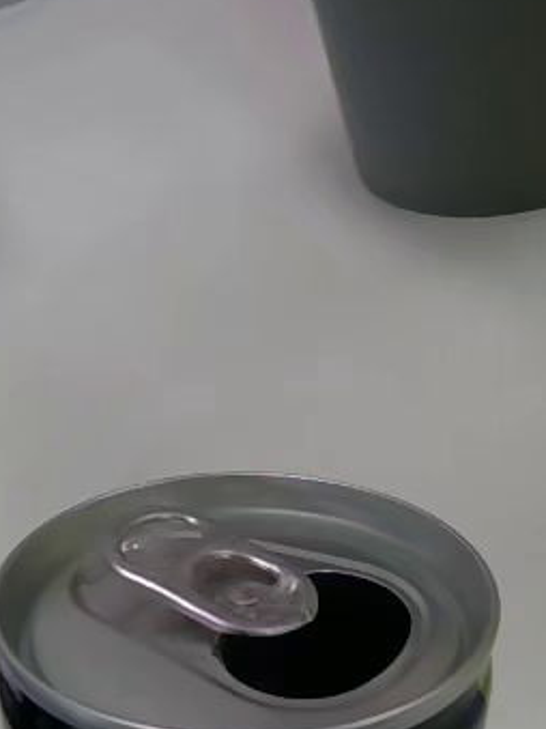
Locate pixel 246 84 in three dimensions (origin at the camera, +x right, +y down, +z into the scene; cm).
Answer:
(-1.9, -19.2, 62.2)

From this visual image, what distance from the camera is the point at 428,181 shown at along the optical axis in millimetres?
433

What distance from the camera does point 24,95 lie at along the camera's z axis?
0.702 meters

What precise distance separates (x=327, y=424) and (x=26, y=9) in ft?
2.319

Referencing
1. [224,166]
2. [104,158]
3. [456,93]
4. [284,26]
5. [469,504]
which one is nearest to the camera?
[469,504]

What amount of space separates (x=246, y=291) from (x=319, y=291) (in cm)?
3.8

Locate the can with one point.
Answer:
[246,699]

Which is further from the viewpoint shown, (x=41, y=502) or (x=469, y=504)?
(x=41, y=502)

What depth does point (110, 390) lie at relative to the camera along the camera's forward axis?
0.388 meters

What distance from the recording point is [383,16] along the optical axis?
385mm

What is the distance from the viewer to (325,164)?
0.511m

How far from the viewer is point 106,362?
0.405 m

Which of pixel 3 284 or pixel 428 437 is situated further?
pixel 3 284

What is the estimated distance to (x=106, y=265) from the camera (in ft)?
1.557

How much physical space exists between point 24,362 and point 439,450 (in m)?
0.211

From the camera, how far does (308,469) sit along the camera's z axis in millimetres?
327

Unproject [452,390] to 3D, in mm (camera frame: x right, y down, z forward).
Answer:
(72, 11, 346)

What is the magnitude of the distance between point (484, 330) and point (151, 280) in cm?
17.8
